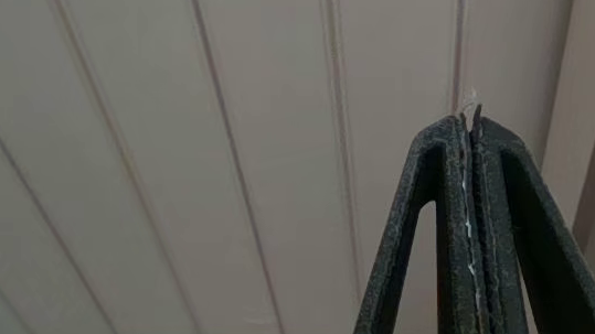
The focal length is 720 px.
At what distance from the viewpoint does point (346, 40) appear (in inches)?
27.96

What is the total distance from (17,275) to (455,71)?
0.669 m

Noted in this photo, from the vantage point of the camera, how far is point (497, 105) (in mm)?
753

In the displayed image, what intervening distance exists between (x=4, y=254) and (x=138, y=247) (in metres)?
0.175

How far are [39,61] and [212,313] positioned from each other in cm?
48.8

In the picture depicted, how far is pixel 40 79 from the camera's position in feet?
2.536

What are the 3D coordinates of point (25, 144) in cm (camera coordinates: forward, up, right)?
(84.7, 2.4, -29.7)

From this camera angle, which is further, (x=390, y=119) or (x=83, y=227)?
(x=83, y=227)

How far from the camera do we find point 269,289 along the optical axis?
1.042 m

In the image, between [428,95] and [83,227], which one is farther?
[83,227]

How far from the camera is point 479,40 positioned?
0.697 meters

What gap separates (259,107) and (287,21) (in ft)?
0.383

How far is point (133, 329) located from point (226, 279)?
20.7cm

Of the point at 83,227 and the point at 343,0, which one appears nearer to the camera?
the point at 343,0

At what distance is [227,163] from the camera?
0.851 m

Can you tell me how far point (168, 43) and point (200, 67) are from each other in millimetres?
40

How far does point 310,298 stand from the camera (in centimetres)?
105.8

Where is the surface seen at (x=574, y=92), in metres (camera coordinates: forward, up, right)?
(0.615, 0.066, 0.245)

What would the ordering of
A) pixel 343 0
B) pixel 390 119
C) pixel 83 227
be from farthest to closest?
pixel 83 227 > pixel 390 119 > pixel 343 0

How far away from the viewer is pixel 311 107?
2.553 ft

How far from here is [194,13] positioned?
701 millimetres

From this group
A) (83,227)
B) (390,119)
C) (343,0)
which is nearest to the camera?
(343,0)

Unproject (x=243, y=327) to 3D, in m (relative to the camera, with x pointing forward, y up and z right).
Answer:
(1.123, -0.247, -0.080)
